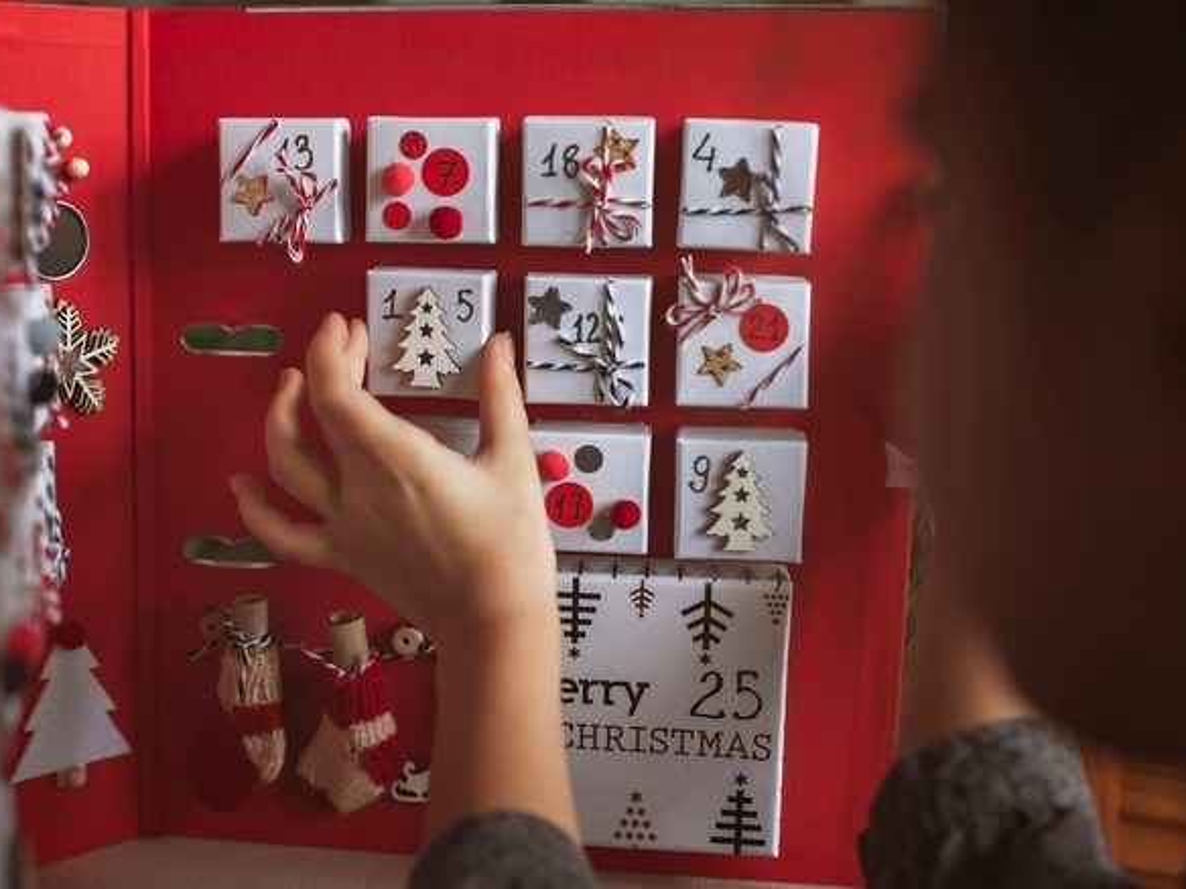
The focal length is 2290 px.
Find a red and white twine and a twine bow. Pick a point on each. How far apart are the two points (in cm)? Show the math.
Red and white twine: pixel (301, 191), depth ~ 86.1 cm
Twine bow: pixel (719, 305), depth ~ 85.3 cm
Difference across the image ~ 16.2 cm
Depth difference = 86.1 - 85.3 = 0.8 cm
Distance = sqrt(difference across the image**2 + depth difference**2) = sqrt(16.2**2 + 0.8**2) = 16.2 cm
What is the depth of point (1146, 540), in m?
0.625
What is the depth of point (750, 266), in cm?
85.8
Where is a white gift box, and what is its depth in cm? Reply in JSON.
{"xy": [675, 703], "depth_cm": 87.4}
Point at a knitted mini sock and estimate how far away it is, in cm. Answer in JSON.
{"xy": [354, 741], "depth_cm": 88.2}
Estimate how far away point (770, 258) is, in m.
0.857
